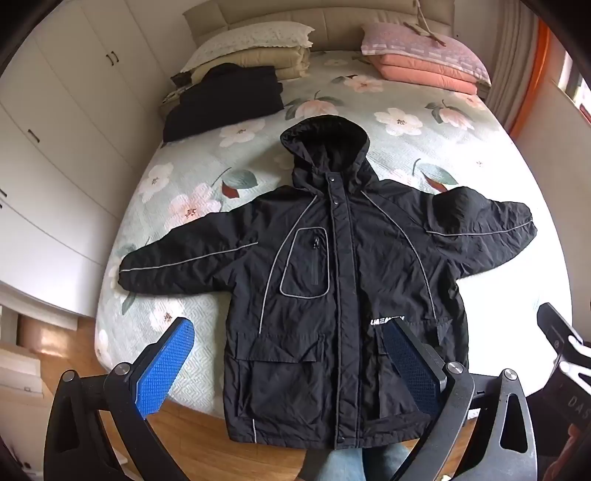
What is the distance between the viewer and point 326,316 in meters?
0.46

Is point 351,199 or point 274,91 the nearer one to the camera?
point 351,199

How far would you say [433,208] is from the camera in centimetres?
50.2

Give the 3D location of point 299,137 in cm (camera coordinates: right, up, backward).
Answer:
(2.1, 34.6, -63.1)

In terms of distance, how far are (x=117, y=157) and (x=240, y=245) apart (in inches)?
58.53

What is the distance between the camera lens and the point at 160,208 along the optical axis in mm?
700

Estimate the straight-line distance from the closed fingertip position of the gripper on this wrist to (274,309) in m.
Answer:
0.36

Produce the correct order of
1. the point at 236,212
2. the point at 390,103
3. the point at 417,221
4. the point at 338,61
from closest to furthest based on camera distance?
the point at 417,221 → the point at 236,212 → the point at 390,103 → the point at 338,61

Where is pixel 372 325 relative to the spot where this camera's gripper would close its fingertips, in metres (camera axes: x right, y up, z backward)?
(0.165, -0.115, -0.300)

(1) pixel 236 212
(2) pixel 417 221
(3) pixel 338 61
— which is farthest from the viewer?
(3) pixel 338 61

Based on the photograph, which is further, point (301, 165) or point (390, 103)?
point (390, 103)

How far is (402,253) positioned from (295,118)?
0.64 metres

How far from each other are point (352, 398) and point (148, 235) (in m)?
0.76

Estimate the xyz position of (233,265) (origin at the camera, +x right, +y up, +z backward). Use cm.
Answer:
(-13.5, -3.0, -51.8)

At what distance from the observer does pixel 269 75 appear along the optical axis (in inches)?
32.11

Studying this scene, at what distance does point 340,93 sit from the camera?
82.2 centimetres

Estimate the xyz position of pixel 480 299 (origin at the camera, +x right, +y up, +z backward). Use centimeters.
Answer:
(46.3, -11.6, -40.8)

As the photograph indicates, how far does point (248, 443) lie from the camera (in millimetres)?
381

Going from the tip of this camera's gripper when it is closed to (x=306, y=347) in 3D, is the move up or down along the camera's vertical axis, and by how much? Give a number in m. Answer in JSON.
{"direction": "down", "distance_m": 0.158}

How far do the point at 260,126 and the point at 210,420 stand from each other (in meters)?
0.98

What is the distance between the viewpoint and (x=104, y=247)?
1.19 metres

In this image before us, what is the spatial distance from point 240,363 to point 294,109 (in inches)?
35.59

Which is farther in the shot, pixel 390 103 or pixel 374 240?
pixel 390 103

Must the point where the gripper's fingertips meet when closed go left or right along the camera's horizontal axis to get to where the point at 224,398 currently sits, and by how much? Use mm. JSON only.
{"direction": "left", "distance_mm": 149}

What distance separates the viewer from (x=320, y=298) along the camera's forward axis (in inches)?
18.70

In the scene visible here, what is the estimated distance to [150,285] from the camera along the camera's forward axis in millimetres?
546

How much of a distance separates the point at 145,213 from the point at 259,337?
24.68 inches
